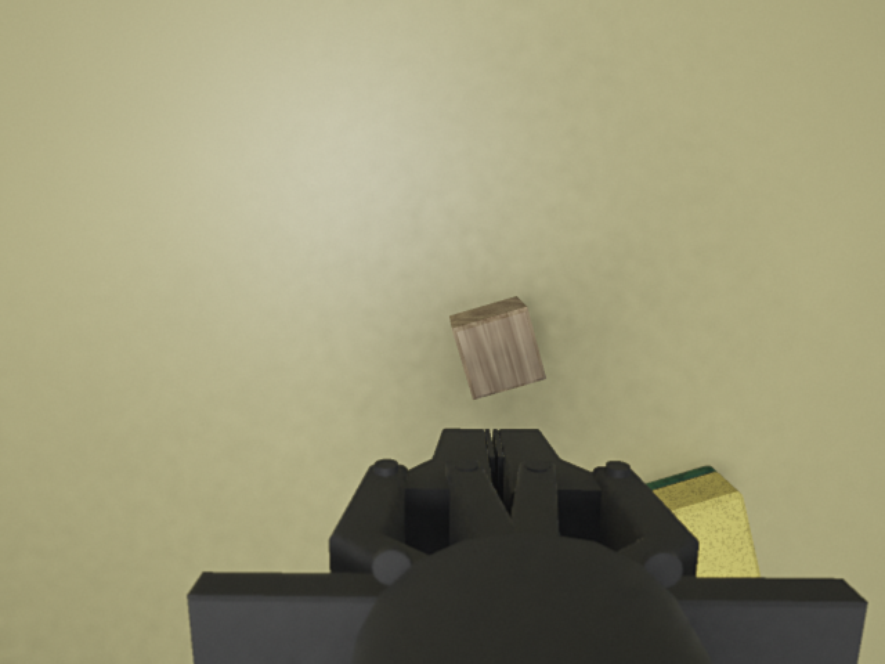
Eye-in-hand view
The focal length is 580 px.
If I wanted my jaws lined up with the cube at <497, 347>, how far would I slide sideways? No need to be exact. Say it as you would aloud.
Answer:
eight millimetres to the right
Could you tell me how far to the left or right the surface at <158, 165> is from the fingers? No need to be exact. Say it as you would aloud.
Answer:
one hundred twenty-one millimetres to the left
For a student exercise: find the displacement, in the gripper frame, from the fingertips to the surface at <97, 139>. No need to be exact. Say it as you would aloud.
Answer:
one hundred forty-three millimetres to the left, then eighty-six millimetres up, then one hundred one millimetres forward
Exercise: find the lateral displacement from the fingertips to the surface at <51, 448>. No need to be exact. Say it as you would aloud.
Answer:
one hundred seventy-seven millimetres to the left
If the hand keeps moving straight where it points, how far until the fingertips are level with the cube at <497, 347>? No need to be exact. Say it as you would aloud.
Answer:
seventy-eight millimetres
